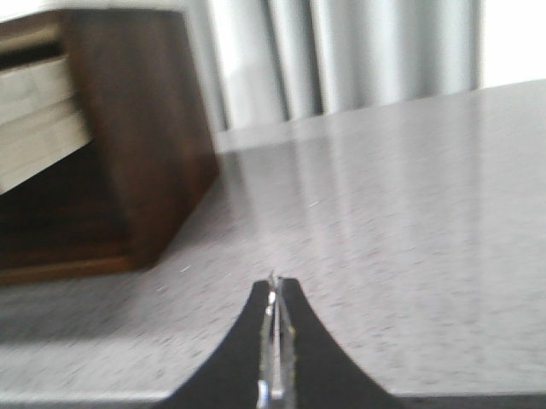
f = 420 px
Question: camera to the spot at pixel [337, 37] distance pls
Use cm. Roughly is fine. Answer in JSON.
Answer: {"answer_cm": 73}

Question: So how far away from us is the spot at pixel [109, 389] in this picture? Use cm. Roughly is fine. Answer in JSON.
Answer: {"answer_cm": 24}

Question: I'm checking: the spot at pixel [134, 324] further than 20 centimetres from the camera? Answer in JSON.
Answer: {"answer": true}

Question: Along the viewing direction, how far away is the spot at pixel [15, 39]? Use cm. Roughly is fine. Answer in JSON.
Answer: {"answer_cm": 30}

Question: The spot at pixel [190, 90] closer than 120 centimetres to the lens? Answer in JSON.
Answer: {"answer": true}

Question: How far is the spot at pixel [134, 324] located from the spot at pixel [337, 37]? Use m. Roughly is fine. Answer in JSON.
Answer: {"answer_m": 0.61}

